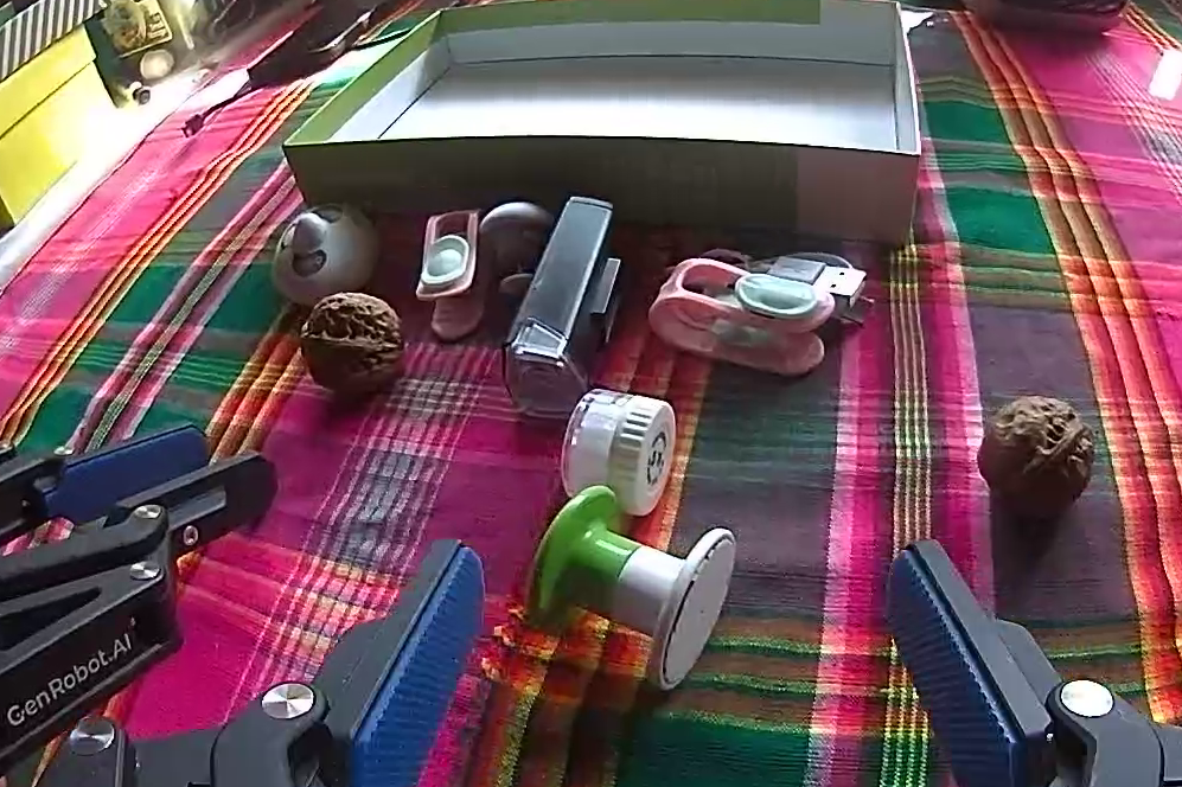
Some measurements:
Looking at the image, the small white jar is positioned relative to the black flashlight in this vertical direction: down.
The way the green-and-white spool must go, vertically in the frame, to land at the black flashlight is up.
